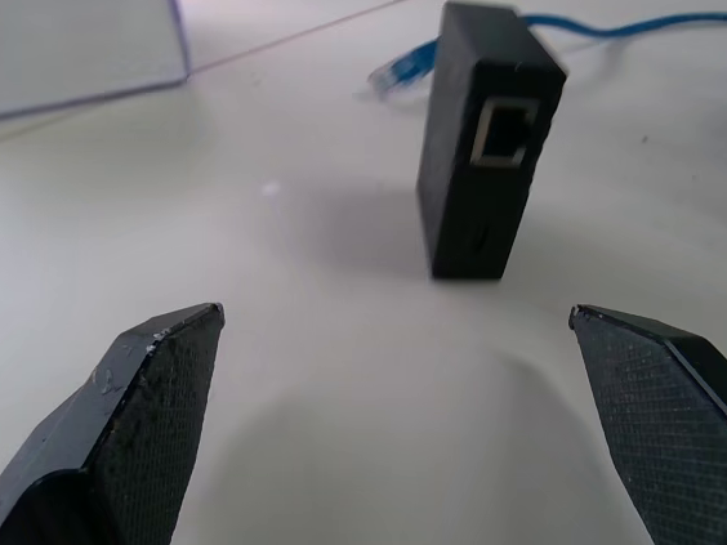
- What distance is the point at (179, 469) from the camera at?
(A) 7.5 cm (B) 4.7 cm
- (A)
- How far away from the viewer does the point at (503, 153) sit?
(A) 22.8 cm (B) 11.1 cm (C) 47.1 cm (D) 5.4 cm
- (B)
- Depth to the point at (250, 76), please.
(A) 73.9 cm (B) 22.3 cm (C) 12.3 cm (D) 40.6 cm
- (B)
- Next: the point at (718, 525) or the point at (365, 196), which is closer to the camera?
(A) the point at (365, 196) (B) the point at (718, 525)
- (B)
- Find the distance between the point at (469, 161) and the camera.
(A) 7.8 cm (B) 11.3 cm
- (B)
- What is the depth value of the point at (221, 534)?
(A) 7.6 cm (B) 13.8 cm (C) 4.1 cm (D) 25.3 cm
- (A)
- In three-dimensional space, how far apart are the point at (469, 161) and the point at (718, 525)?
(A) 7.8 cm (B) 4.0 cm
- (A)
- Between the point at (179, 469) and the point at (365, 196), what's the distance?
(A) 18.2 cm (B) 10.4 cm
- (B)
